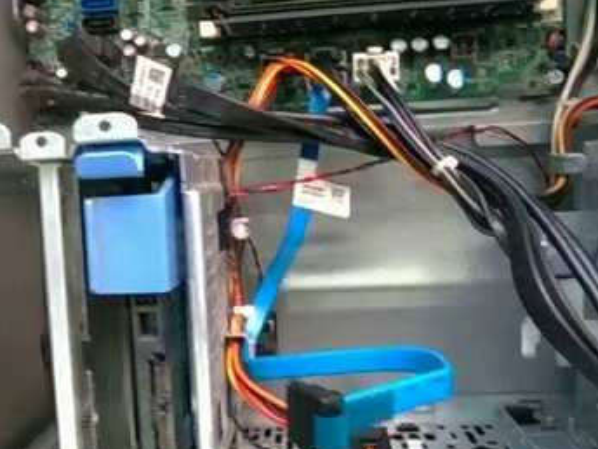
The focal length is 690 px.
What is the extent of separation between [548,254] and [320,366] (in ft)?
0.287

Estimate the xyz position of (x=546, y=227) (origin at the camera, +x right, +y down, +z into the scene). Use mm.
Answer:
(84, 1, 248)

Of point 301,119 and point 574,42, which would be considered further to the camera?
point 574,42

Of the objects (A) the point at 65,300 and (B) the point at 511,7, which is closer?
(A) the point at 65,300

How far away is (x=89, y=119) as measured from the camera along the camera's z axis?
17.7 cm

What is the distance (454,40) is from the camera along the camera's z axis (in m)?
0.308

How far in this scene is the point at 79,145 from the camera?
180 millimetres

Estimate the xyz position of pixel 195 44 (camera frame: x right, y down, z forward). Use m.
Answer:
(-0.048, -0.083, 0.314)

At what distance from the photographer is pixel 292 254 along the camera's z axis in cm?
27.7

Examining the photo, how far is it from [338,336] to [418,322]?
3.9 cm

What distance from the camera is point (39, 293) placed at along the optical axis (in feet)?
1.072

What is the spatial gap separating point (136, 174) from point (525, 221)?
5.39 inches

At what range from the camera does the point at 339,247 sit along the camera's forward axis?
1.116 feet

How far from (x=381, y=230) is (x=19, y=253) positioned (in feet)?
0.563

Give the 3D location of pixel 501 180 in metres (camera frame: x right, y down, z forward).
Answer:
(0.073, -0.016, 0.260)

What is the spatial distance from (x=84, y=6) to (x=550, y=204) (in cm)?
21.9

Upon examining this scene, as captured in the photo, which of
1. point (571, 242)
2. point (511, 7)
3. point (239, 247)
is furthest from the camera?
point (511, 7)

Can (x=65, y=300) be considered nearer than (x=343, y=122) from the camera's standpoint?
Yes

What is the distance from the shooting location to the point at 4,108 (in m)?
0.291

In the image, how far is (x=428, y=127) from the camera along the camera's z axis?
324mm

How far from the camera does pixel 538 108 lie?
325mm

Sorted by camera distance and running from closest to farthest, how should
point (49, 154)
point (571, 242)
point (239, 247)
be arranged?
point (49, 154) < point (571, 242) < point (239, 247)

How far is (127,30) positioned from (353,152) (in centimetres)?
12.0
